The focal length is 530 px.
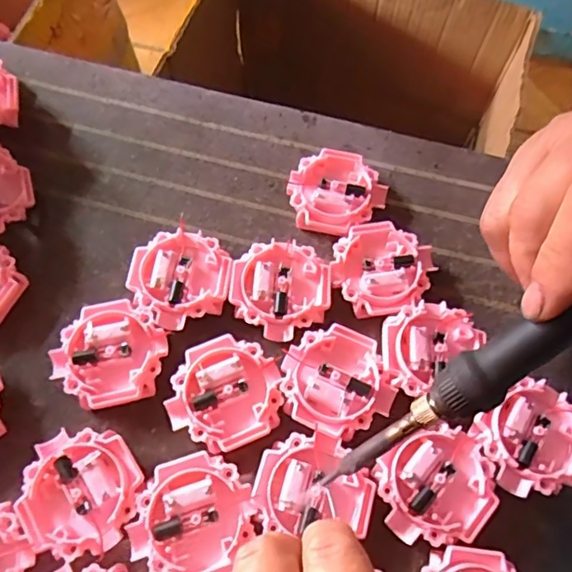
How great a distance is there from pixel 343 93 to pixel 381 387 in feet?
2.32

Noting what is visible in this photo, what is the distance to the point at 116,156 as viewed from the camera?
12.90 inches

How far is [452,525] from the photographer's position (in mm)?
233

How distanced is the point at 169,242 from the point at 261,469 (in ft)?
0.42

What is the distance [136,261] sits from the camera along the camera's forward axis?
0.933ft

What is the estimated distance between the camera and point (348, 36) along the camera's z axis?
0.75 metres

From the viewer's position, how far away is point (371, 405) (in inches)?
9.98

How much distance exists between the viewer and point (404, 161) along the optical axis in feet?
1.08

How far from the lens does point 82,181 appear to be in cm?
31.9

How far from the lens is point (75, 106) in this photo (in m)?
0.34

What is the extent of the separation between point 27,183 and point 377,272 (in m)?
0.20

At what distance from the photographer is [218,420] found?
0.832ft

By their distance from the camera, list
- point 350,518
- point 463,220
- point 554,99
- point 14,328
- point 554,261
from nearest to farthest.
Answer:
1. point 554,261
2. point 350,518
3. point 14,328
4. point 463,220
5. point 554,99

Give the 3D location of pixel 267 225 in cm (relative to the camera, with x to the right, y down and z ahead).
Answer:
(-1.1, -3.5, 30.9)

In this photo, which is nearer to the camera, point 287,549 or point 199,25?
point 287,549

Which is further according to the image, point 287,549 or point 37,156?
point 37,156

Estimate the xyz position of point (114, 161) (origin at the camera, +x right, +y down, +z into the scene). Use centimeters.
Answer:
(-10.5, -7.6, 32.6)

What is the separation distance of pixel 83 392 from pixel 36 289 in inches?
2.86

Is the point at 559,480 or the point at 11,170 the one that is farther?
the point at 11,170

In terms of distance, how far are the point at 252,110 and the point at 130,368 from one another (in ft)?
0.60

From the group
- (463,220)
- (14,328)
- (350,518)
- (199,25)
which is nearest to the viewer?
(350,518)

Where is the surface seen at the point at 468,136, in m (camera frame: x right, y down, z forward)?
(0.287, -0.235, 0.837)

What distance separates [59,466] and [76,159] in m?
0.18
